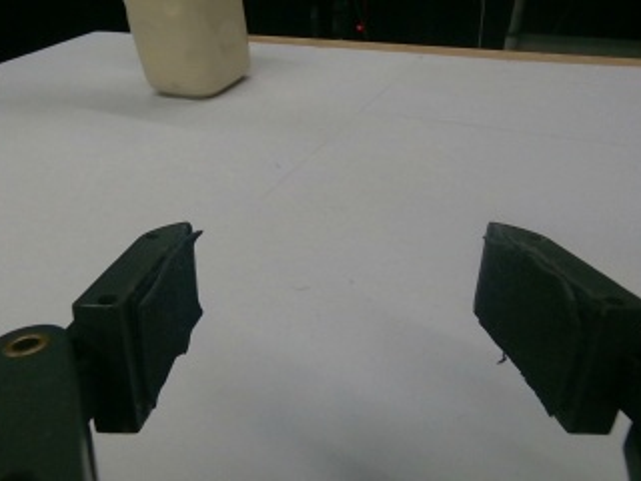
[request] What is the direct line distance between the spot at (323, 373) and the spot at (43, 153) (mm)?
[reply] About 288 mm, straight-line.
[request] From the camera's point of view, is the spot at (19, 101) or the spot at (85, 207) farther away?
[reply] Farther: the spot at (19, 101)
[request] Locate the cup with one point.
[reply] (187, 45)
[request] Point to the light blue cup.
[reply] The camera can't see the light blue cup from here.
